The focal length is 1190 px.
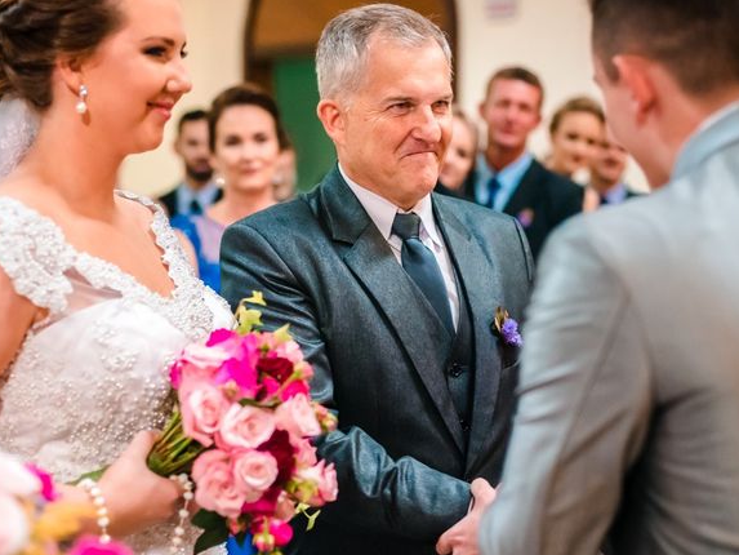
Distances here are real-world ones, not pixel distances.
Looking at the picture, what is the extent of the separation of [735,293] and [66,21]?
4.27 feet

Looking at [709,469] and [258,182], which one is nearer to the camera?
[709,469]

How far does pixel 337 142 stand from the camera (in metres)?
2.66

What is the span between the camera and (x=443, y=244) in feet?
8.63

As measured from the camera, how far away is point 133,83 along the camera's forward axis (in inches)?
85.6

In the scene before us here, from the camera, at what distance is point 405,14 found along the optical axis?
8.52 feet

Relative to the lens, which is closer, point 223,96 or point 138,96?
point 138,96

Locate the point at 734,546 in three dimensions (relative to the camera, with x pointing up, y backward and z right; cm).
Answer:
(-33, -147, 45)

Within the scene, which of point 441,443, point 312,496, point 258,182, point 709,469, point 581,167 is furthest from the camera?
point 581,167

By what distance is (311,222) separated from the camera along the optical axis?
256cm

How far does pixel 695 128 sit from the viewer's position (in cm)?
157

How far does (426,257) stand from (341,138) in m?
0.33

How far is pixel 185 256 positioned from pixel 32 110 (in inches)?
18.5

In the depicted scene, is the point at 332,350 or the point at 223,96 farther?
the point at 223,96

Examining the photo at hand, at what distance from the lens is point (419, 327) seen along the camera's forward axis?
8.02 ft

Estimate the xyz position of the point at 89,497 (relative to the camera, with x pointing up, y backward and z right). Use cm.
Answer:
(-37, -197, -46)

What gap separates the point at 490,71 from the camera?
8.60m

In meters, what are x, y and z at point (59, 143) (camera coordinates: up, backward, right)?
(0.25, -2.20, -0.57)

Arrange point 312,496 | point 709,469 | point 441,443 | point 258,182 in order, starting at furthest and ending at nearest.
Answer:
point 258,182
point 441,443
point 312,496
point 709,469

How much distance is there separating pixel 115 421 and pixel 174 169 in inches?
316

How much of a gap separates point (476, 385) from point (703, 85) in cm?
103

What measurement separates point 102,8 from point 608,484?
127cm

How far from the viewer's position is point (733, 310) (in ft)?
4.69
